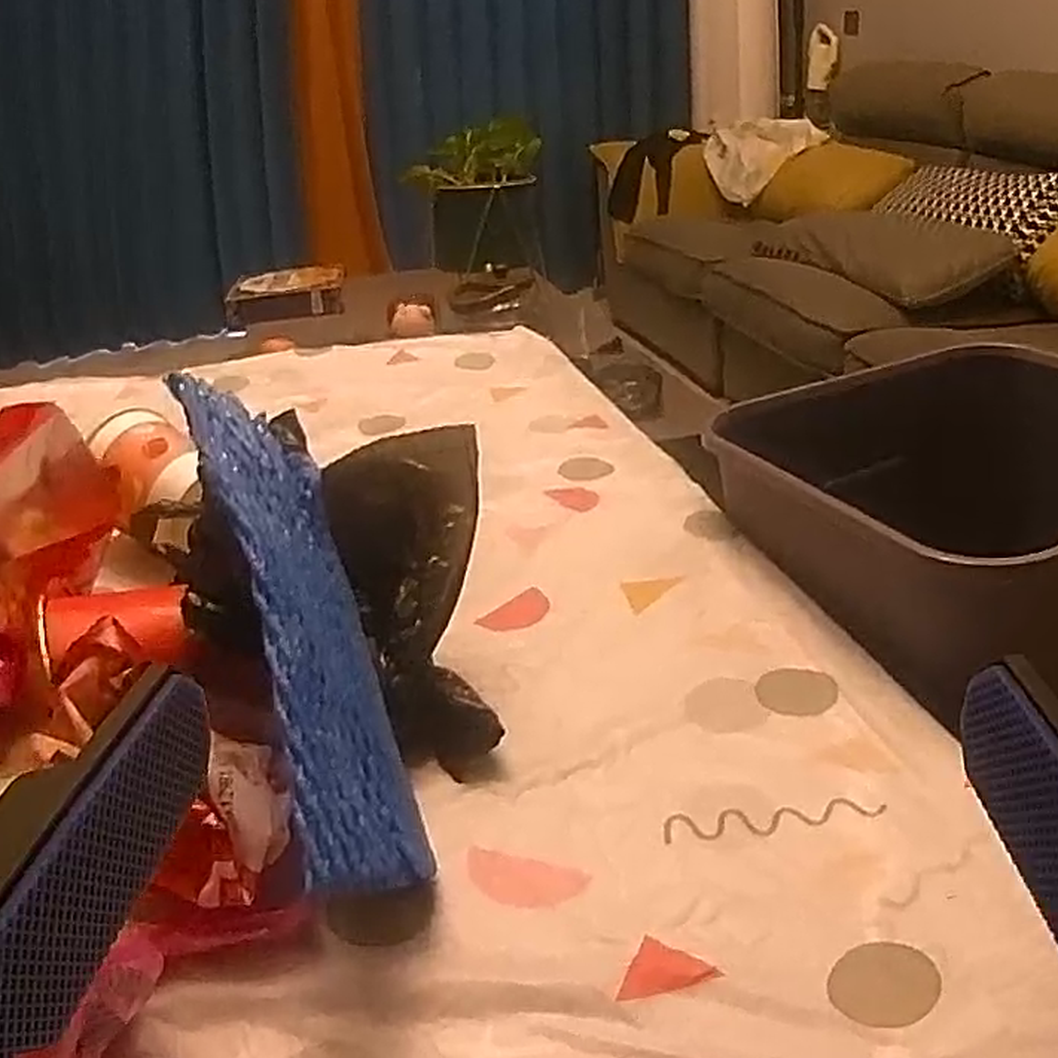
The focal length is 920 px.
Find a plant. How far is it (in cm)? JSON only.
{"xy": [479, 156], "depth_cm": 161.0}
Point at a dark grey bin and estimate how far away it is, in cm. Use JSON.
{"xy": [975, 505], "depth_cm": 55.2}
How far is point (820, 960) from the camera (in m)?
0.222
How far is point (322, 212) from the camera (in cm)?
328.6
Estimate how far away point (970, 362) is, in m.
0.543
